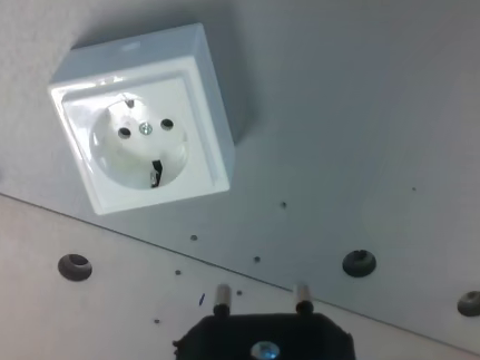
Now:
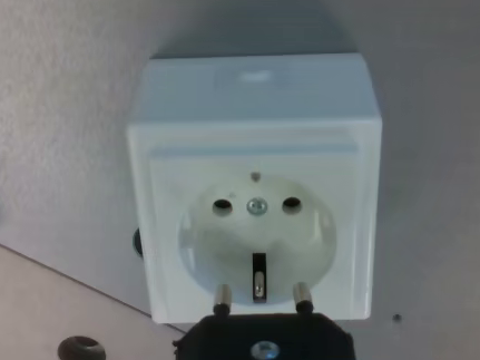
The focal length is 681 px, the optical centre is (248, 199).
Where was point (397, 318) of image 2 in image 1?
[282, 205]
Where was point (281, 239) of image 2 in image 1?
[165, 148]
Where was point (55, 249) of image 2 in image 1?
[39, 192]
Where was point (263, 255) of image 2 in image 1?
[158, 162]
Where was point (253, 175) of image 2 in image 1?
[127, 103]
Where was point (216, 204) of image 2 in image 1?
[120, 131]
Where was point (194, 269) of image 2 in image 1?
[108, 171]
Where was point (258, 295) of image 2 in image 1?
[153, 183]
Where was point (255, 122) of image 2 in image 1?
[121, 70]
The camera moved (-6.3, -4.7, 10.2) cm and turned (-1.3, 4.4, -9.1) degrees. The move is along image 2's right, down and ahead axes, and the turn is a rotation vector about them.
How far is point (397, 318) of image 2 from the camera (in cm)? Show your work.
In image 1: (282, 205)
Lens distortion: small
Corrected for the turn = (282, 205) rotated by (1.3, -4.4, 9.1) degrees = (230, 191)
Parallax in x = 230 - 397 = -167 px
Pixels from centre = 230 - 248 = -18 px
Depth = (focal length * move right - pixels from centre * move ahead) / parallax = (681 * (-6.3) - (-18) * 10.2) / (-167) = (-4290.3 - (-183.6)) / (-167) = -4106.7 / (-167) = 24.6 cm
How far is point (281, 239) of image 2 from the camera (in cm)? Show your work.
In image 1: (165, 148)
Lens distortion: small
Corrected for the turn = (165, 148) rotated by (1.3, -4.4, 9.1) degrees = (122, 115)
Parallax in x = 122 - 281 = -159 px
Pixels from centre = 122 - 248 = -126 px
Depth = (focal length * move right - pixels from centre * move ahead) / parallax = (681 * (-6.3) - (-126) * 10.2) / (-159) = (-4290.3 - (-1285.2)) / (-159) = -3005.1 / (-159) = 18.9 cm
